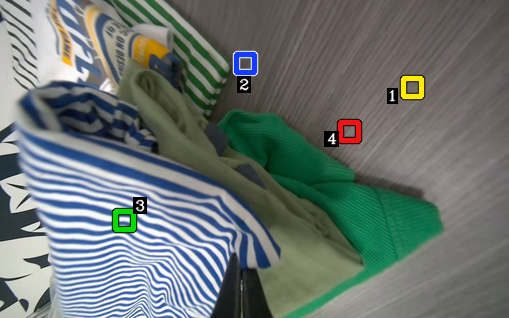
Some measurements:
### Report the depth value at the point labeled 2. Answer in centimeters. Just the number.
12.5

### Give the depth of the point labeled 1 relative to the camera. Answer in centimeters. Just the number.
8.7

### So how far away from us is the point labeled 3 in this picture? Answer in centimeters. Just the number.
9.5

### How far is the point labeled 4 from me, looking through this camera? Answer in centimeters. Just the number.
10.6

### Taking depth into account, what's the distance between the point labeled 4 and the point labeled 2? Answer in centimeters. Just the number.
8.0

